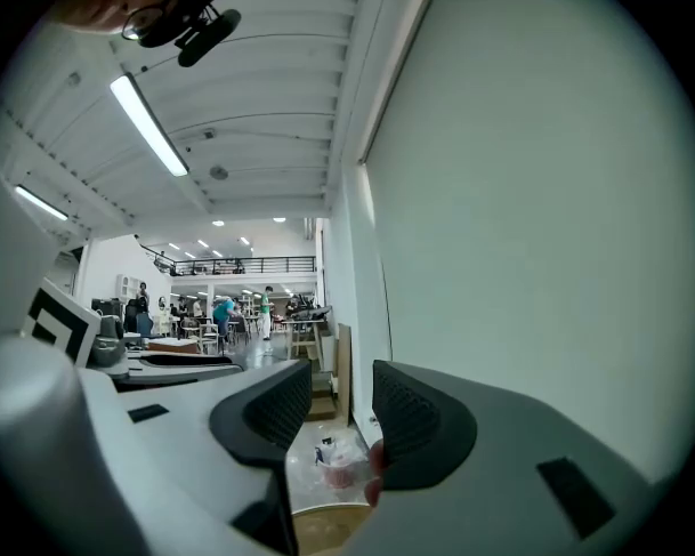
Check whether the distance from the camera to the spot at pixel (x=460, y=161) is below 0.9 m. yes
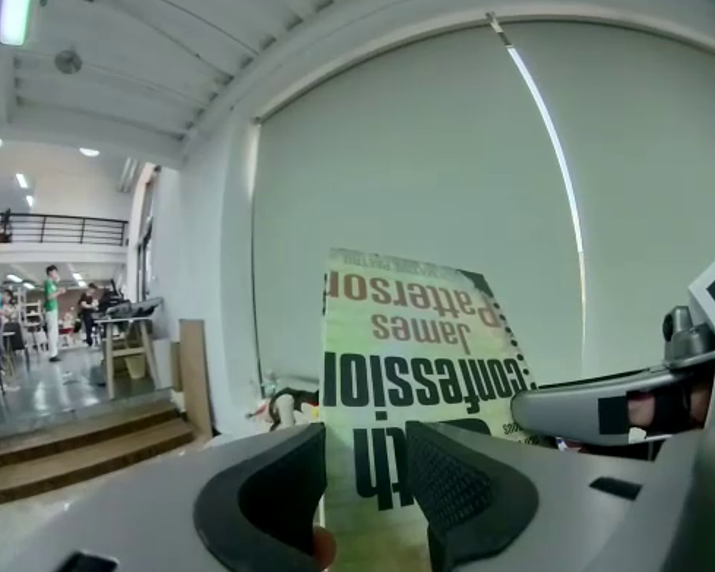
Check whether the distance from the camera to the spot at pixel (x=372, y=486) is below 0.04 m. no
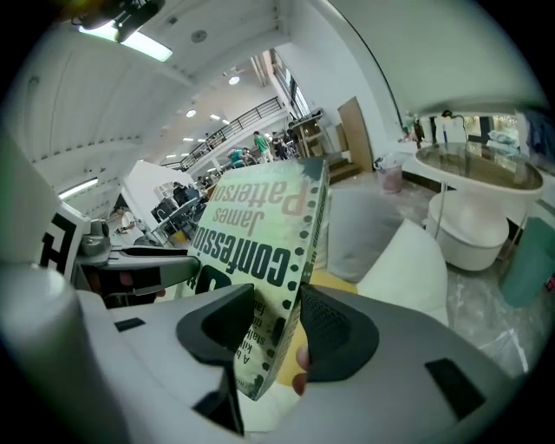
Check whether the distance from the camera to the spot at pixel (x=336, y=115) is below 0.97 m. no
